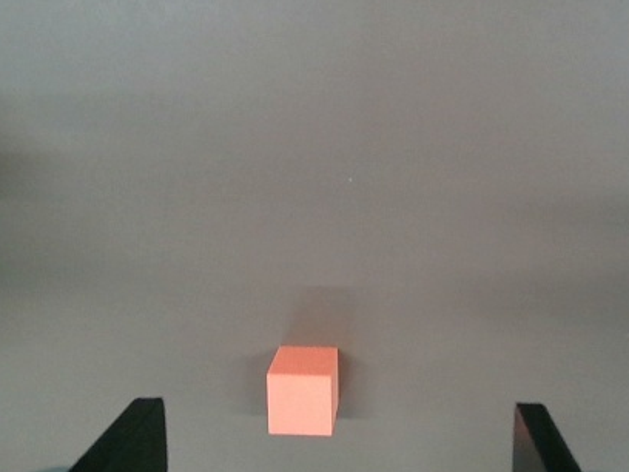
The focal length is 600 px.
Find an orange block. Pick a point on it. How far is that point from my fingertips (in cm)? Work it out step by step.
Where the fingertips would meet: pixel (345, 414), depth ~ 16.4 cm
Orange block: pixel (304, 372), depth ~ 56.6 cm
Ahead = object depth - fingertip depth = 56.6 - 16.4 = 40.2 cm
Right of the fingertips ~ -6.5 cm
Down from the fingertips ~ 10.7 cm
Straight-line distance = sqrt(ahead**2 + right**2 + down**2) = sqrt(40.2**2 + (-6.5)**2 + 10.7**2) = 42.1 cm
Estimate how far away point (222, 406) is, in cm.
62.9
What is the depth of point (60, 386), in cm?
62.7
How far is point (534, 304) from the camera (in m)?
0.595
